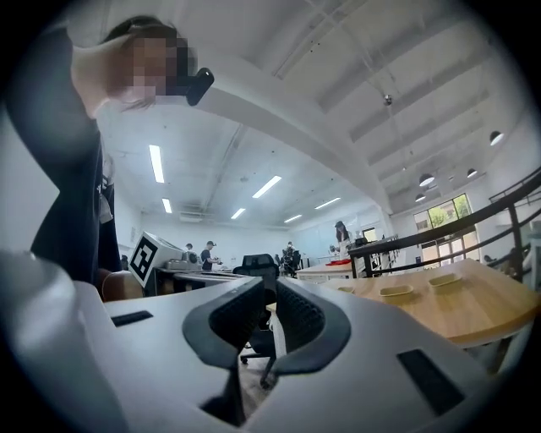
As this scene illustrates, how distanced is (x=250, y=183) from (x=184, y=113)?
297.3 centimetres

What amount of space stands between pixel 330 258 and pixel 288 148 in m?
4.916

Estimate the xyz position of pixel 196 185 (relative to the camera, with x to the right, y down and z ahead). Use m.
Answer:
(-2.384, -0.941, 3.842)

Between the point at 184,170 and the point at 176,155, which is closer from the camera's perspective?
the point at 176,155

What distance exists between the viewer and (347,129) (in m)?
2.676

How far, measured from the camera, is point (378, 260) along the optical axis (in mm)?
1806

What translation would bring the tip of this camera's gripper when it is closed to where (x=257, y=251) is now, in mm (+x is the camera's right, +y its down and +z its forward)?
(-578, 1902, 6356)

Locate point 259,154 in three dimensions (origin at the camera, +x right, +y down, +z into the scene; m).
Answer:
(-0.236, -1.625, 3.274)

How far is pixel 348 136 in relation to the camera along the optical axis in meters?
2.858

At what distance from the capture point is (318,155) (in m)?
1.442

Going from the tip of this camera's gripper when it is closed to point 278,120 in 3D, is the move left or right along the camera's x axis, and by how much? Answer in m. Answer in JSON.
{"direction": "right", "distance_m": 0.097}

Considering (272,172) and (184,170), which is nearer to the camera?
(184,170)

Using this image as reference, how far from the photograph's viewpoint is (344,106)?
2.050 metres

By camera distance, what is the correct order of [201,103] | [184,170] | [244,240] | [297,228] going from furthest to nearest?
[297,228] → [244,240] → [184,170] → [201,103]

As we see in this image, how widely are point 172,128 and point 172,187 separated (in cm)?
227.9

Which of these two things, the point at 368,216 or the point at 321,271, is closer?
the point at 321,271

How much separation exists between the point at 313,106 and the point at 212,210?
5.509 metres

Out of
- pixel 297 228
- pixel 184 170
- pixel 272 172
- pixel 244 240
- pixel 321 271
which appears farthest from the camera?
pixel 297 228

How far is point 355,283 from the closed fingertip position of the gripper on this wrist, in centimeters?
112.8

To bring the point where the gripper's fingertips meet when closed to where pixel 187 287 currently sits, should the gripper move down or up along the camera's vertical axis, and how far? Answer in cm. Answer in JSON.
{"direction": "down", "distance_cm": 4.1}

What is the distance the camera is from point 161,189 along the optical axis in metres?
3.511

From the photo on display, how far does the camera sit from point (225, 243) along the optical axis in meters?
5.795

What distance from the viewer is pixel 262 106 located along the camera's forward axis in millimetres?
890

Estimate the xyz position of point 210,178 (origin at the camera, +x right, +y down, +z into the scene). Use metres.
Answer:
(-1.792, -1.104, 3.629)

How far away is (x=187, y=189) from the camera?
3899mm

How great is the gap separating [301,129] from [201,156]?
269.3 centimetres

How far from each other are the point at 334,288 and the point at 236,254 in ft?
18.382
